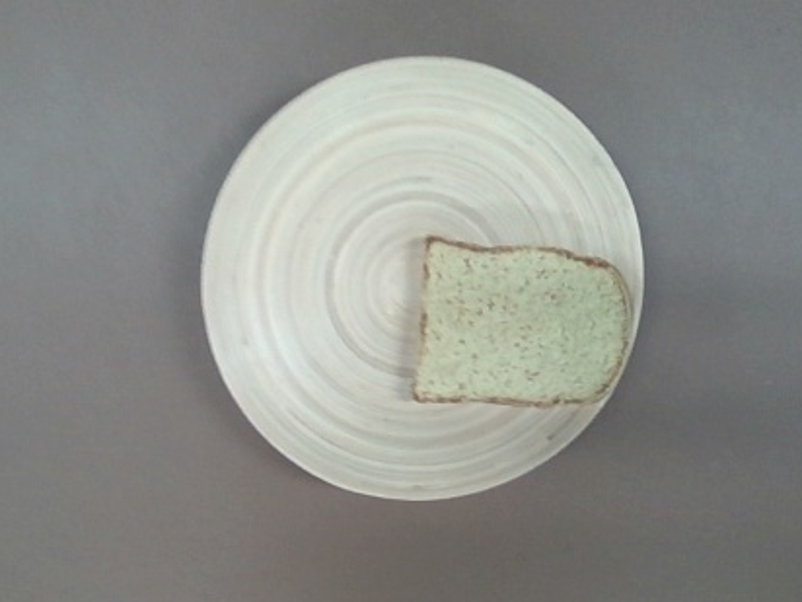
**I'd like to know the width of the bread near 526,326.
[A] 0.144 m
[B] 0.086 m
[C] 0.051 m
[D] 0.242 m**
[A]

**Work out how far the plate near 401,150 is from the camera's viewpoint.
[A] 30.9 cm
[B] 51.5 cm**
[B]

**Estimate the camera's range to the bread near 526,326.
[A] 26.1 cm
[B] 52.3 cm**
[B]

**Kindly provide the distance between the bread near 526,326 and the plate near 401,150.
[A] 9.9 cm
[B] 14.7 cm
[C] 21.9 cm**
[B]

